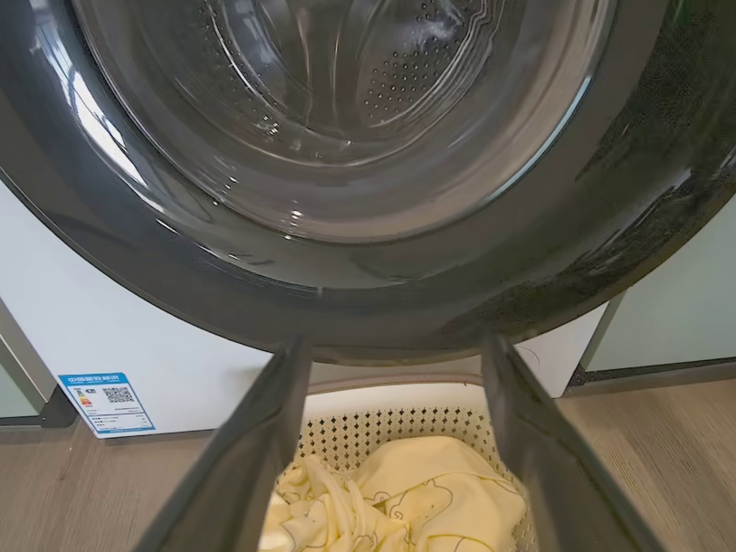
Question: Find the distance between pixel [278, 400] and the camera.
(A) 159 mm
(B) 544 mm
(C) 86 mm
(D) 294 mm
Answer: C

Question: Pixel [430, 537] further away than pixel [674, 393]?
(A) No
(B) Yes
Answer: A

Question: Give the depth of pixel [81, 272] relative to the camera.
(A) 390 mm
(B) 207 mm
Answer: A

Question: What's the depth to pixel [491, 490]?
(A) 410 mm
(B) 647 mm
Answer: A

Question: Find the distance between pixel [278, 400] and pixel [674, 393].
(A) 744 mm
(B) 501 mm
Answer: A

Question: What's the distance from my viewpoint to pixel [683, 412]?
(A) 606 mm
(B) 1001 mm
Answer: A

